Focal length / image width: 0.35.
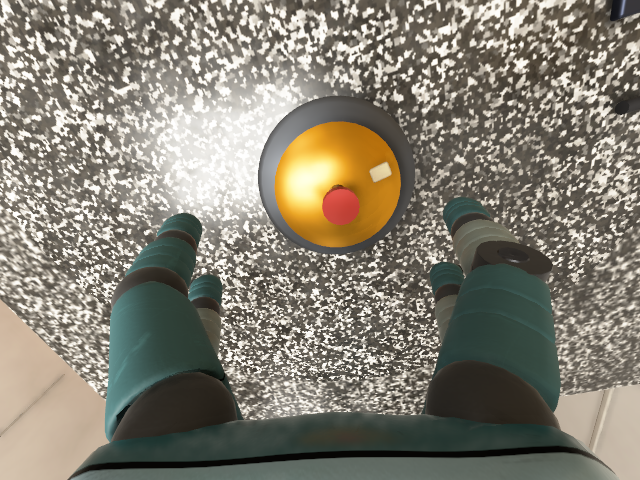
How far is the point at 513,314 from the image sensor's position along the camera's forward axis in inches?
1.98

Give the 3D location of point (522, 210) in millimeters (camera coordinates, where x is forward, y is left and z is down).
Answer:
(270, -224, -33)

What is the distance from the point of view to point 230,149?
0.810ft

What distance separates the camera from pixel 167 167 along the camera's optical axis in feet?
0.84

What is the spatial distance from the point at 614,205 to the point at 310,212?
13.15 inches

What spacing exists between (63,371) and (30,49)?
7.055 ft

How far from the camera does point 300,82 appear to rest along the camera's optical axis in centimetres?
22.2

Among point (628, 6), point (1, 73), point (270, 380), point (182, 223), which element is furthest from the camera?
point (270, 380)

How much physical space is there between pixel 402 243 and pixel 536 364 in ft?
0.83

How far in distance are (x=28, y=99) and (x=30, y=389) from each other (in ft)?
6.67

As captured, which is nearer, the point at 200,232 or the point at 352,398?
the point at 200,232

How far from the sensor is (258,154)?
9.79 inches

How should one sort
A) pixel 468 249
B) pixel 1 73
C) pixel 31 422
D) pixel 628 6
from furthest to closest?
pixel 31 422
pixel 1 73
pixel 628 6
pixel 468 249

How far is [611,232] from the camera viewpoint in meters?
0.28

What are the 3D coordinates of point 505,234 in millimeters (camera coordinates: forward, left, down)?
(80, -61, -2)

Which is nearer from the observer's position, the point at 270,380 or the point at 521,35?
the point at 521,35

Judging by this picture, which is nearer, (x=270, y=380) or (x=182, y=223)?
(x=182, y=223)

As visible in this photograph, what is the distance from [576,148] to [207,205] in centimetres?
38.5

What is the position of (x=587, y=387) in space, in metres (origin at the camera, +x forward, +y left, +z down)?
(0.390, -0.427, 0.236)

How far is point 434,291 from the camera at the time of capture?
0.12m

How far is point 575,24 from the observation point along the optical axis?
0.20 m

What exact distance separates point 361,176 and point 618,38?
24.9 cm

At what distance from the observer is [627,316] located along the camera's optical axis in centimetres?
33.0
